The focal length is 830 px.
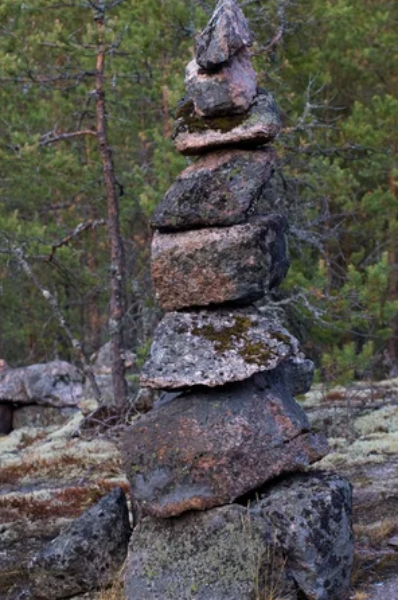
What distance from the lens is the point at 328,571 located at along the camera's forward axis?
6.73 m

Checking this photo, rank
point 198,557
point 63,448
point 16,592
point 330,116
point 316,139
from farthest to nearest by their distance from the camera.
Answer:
point 330,116 > point 316,139 > point 63,448 > point 16,592 > point 198,557

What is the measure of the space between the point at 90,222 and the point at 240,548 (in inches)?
432

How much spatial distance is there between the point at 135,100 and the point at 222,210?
47.7 feet

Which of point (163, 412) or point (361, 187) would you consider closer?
point (163, 412)

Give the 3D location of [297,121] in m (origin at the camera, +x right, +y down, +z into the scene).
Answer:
(2.01, -3.62, 17.00)

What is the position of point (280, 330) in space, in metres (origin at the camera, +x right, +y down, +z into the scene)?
(0.74, 0.28, 7.59)

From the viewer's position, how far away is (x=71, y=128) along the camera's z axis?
24.1 metres

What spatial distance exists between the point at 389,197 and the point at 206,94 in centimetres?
1467

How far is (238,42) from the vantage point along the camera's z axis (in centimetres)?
781

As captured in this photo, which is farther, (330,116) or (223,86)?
(330,116)

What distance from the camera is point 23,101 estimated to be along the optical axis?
81.9 ft

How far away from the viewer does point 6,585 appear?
833 cm

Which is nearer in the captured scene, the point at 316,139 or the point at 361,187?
the point at 316,139

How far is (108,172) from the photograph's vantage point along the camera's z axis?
53.7ft

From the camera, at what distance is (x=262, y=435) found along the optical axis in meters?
7.16

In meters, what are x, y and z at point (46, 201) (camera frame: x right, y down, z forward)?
(-4.85, -3.14, 26.57)

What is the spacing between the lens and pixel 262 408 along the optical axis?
24.0 ft

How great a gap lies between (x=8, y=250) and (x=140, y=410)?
14.1 feet

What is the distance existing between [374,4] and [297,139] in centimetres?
833

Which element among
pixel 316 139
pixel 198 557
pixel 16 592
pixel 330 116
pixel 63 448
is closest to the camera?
pixel 198 557

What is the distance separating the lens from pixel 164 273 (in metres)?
7.66

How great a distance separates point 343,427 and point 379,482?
4040 mm
